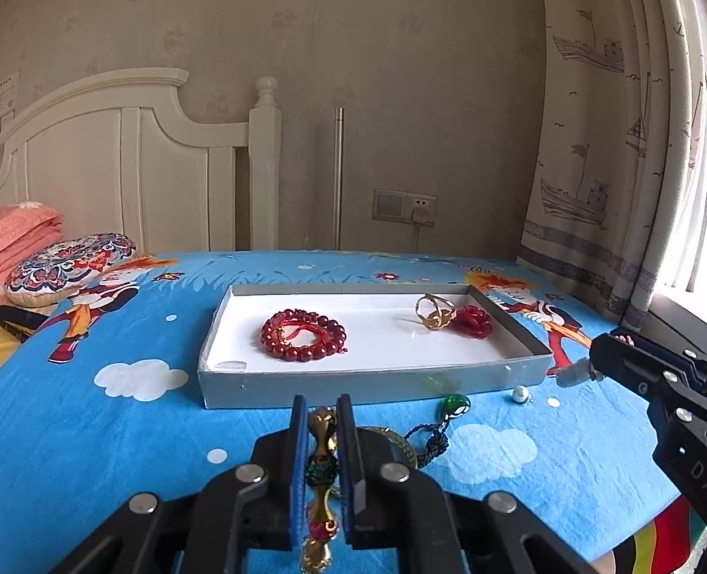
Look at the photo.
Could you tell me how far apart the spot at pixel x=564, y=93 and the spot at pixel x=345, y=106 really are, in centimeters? ~56.9 cm
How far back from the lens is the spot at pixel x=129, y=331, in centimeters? ~31.2 cm
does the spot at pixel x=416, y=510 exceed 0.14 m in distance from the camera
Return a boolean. false
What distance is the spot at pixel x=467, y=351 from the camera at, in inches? ~12.8 in
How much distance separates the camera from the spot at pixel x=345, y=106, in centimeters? ~86.3 cm
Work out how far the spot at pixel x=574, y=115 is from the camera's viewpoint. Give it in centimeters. ~57.0 cm
